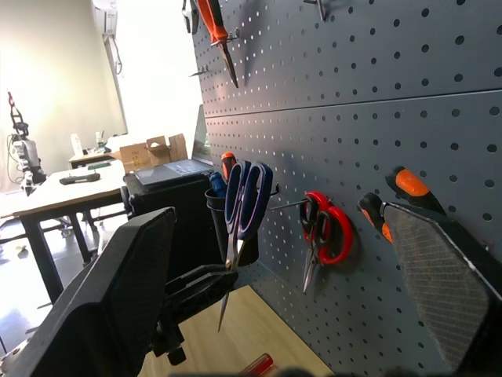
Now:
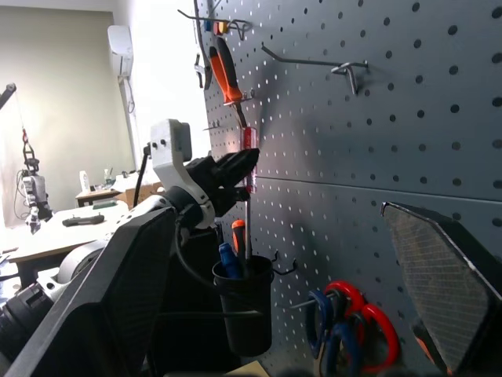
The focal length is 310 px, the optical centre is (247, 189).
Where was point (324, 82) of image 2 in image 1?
[298, 12]
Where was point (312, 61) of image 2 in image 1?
out of view
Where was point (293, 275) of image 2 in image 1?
[276, 198]
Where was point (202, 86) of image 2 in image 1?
[190, 31]
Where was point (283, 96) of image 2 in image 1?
[264, 31]
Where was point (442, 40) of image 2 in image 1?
out of view
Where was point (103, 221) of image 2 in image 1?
[99, 178]
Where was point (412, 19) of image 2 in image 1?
out of view
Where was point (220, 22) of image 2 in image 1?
out of view
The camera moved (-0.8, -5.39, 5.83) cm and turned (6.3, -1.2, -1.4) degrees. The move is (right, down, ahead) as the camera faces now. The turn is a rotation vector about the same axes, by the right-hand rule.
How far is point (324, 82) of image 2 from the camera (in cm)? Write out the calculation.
Same point in image 1: (298, 12)
Lens distortion: small
With the camera's turn undone = (298, 12) rotated by (-6.3, 1.2, 1.4) degrees = (305, 55)
Parallax in y = 55 - 82 = -27 px
Pixels from centre = 55 - 189 = -134 px
Depth = (focal length · move down - pixels from centre · move ahead) / parallax = (310 · (-5.39) - (-134) · 5.83) / (-27) = (-1670.9 - (-781.22)) / (-27) = -889.68 / (-27) = 33.0 cm
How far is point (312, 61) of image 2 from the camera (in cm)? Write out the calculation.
Same point in image 1: out of view, so can't triangulate
Depth ≈ 33.5 cm
